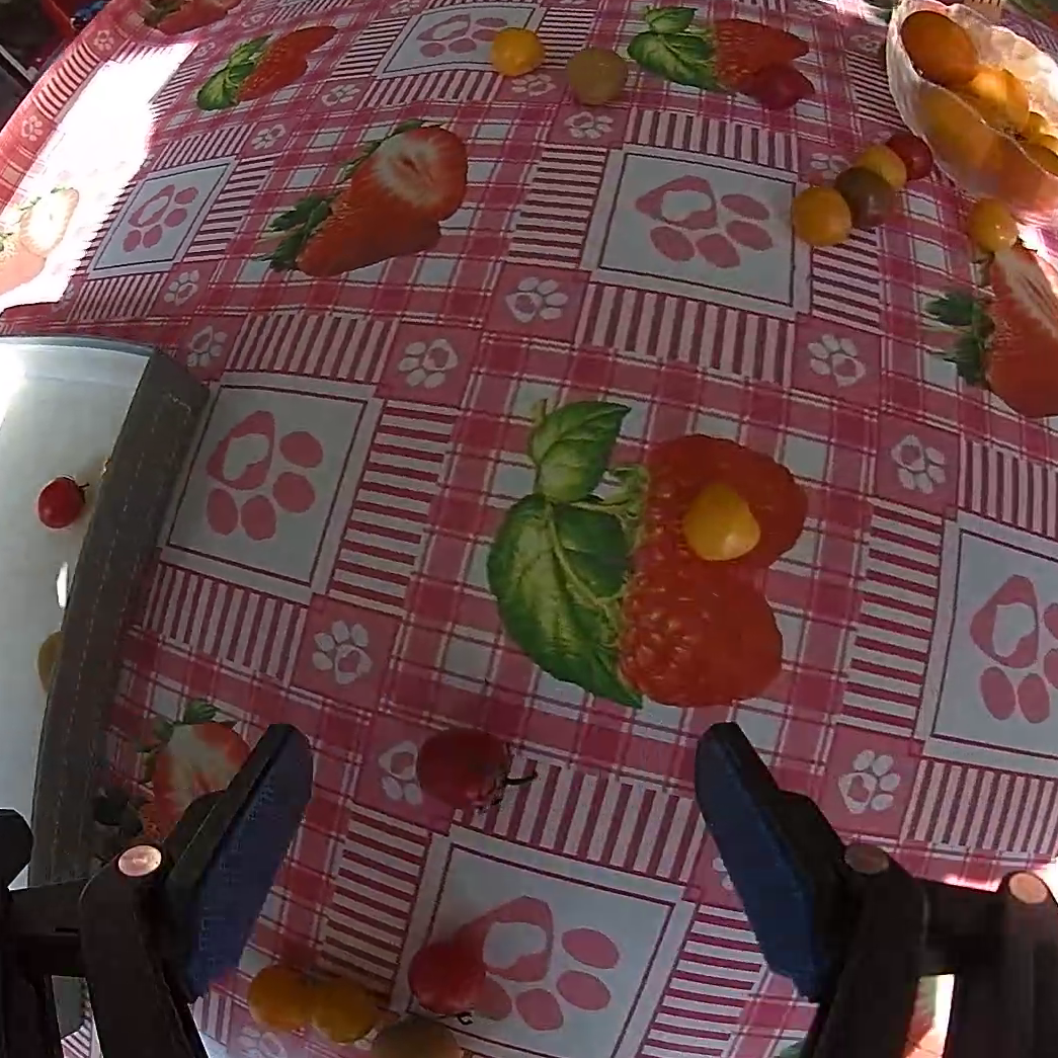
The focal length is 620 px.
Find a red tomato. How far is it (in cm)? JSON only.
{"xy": [462, 768], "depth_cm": 14.8}
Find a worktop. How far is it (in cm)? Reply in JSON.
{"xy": [720, 338], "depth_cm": 17.2}
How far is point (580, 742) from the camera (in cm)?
16.0
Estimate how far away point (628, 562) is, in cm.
16.6
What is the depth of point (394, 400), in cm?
18.9
